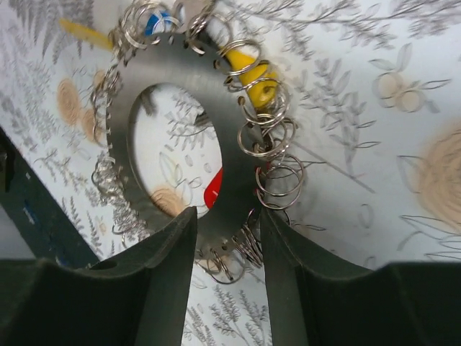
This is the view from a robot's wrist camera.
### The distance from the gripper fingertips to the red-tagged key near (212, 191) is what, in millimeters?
23 millimeters

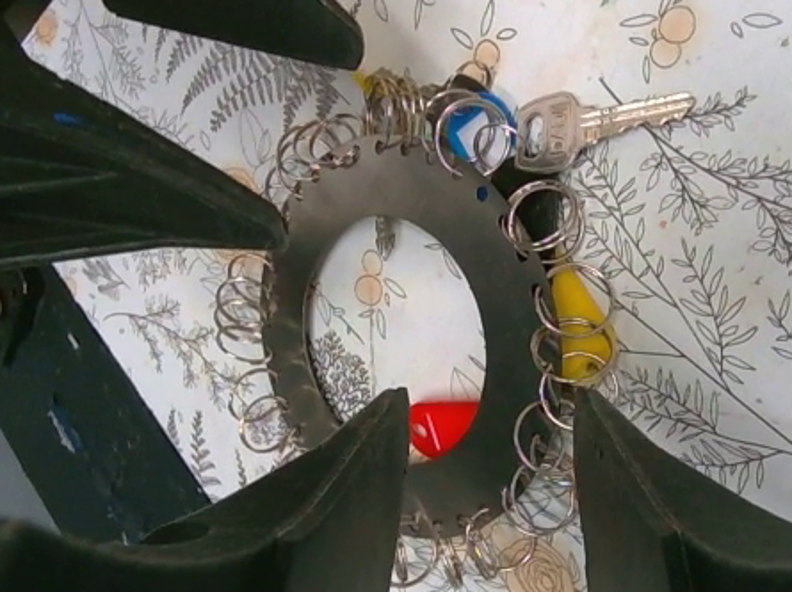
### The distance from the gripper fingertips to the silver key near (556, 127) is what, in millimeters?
97 millimeters

